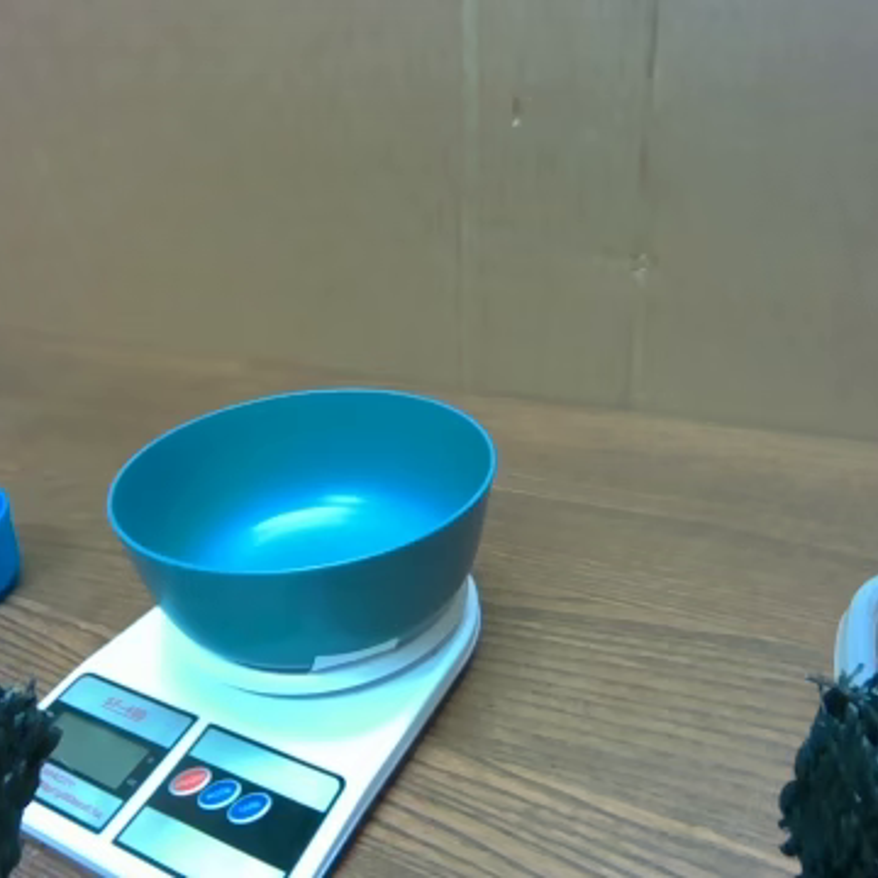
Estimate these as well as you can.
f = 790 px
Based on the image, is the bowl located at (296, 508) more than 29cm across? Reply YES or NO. NO
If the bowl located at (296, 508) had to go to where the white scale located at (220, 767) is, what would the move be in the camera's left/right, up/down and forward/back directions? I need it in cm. Left: 1.0cm, down: 8.8cm, back: 11.9cm
